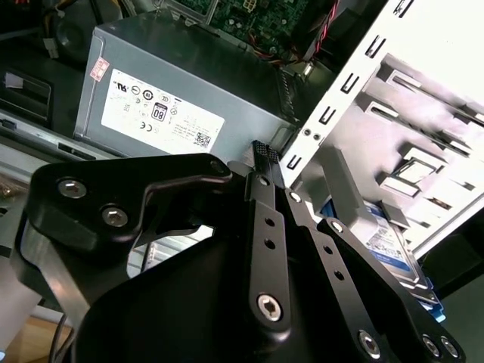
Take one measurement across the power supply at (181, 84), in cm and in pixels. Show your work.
Physical span ≈ 15.8 cm
Edge pixels: (84, 80), (288, 90)
Apparent span = √((288 - 84)² + (90 - 80)²) = 204 px
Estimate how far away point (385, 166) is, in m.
0.387
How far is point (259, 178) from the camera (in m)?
0.132
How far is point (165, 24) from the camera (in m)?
0.247
